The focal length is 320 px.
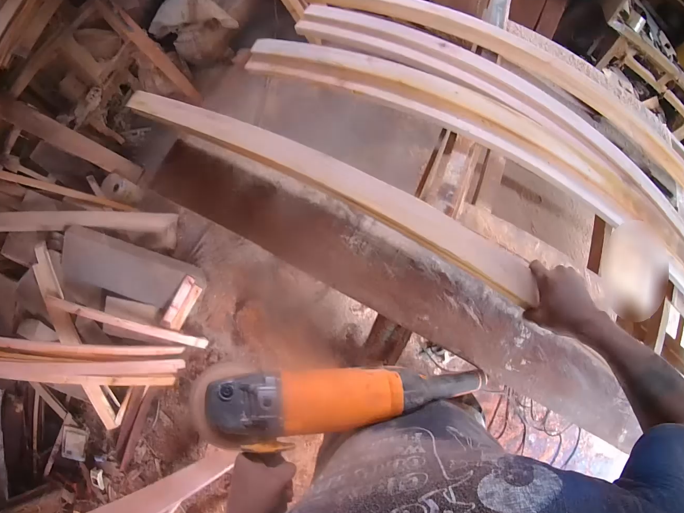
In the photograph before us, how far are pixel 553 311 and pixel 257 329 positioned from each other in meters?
1.239

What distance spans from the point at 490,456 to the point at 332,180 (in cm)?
48.6

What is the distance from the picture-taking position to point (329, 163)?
57.6 centimetres

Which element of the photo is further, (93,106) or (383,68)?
(93,106)

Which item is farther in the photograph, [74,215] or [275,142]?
[74,215]

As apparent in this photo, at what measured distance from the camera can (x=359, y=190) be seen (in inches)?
22.01

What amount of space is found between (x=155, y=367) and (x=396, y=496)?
1.446 m

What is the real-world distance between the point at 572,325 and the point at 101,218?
5.632ft

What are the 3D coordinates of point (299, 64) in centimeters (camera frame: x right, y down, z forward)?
(-8.7, -45.5, 65.4)

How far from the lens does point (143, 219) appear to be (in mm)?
1370

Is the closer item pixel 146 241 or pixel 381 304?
pixel 381 304

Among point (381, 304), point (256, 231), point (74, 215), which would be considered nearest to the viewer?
point (381, 304)

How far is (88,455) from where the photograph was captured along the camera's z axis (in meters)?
1.185

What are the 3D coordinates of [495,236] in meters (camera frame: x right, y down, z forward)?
(0.302, -0.044, 0.582)

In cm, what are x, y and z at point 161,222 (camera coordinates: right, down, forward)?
(-88.7, -18.6, 141.4)

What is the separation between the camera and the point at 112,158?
1383mm

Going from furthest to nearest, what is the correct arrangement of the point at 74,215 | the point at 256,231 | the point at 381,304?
the point at 74,215, the point at 256,231, the point at 381,304

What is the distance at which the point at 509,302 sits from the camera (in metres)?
0.530

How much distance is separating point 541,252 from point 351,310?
0.915 metres

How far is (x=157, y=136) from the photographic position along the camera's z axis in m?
1.618

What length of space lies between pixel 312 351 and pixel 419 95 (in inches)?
43.05

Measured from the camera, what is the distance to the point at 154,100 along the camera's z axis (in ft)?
1.780

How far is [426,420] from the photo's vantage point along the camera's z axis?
14.41 inches
